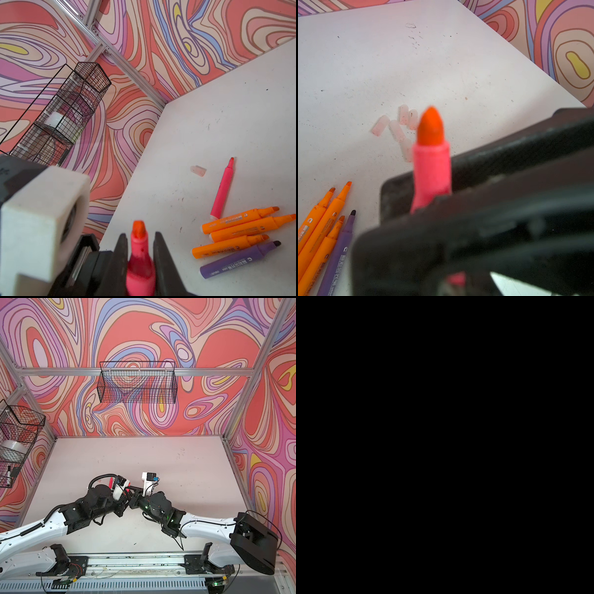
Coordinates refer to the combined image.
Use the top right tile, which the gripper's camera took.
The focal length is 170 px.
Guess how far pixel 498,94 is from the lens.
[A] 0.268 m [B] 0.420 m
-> [B]
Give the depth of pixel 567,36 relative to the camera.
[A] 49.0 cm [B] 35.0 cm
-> [A]
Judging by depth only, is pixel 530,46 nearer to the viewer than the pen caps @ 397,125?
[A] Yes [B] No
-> [B]
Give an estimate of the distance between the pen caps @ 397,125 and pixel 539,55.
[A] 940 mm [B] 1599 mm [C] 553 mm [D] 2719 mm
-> [C]
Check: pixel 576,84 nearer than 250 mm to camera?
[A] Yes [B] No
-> [B]
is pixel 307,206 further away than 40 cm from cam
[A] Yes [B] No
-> [B]
